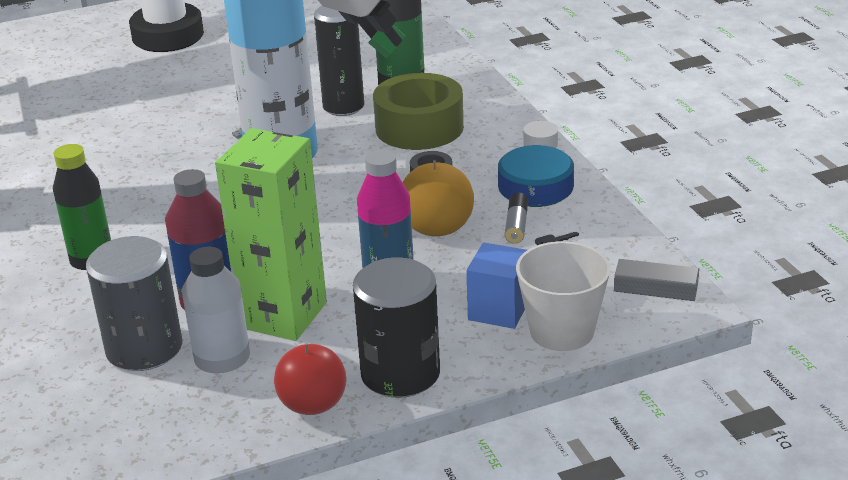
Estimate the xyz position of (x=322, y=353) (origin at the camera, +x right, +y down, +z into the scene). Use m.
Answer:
(-0.090, 0.101, 1.183)

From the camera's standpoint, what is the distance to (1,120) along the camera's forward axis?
1.703 m

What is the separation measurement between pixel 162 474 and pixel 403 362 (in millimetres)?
230

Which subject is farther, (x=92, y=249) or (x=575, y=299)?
(x=92, y=249)

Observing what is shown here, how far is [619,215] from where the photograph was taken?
4.776 ft

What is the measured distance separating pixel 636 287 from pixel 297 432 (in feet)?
1.230

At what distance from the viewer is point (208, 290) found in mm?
1213

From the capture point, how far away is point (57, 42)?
1894 mm

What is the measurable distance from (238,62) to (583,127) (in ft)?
4.924

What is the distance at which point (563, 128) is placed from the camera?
2.902 m

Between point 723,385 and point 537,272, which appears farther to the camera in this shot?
point 723,385

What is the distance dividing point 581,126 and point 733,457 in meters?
1.058

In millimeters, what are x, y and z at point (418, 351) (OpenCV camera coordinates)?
(-5, 99, 1189)

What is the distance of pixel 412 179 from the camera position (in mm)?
1405

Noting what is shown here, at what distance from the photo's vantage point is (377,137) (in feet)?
5.328

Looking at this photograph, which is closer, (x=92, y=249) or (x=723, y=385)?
(x=92, y=249)

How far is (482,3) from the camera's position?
136.80 inches
